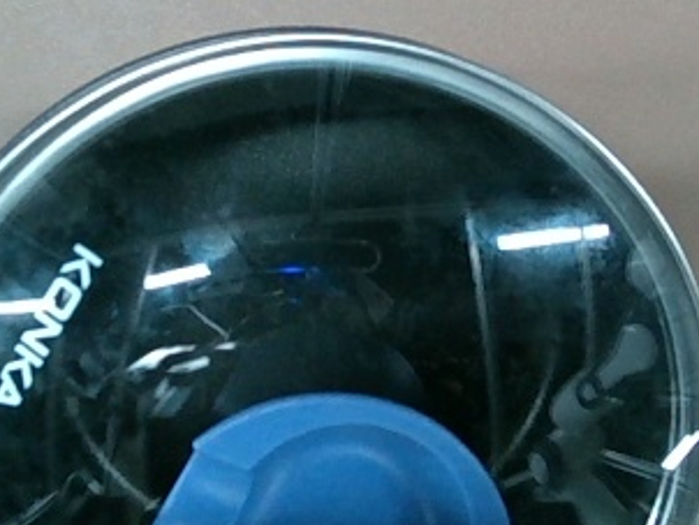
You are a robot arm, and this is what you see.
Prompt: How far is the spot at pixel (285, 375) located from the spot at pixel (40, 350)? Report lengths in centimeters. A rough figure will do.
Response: 5 centimeters

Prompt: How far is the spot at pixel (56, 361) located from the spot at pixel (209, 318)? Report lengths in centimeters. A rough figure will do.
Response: 3 centimeters

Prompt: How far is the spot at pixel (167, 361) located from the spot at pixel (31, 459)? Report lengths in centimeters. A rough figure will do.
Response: 4 centimeters

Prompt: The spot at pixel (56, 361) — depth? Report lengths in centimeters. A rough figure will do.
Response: 18 centimeters

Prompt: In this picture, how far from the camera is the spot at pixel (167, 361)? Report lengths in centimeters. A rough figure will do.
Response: 18 centimeters

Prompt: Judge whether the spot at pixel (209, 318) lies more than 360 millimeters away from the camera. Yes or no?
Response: no

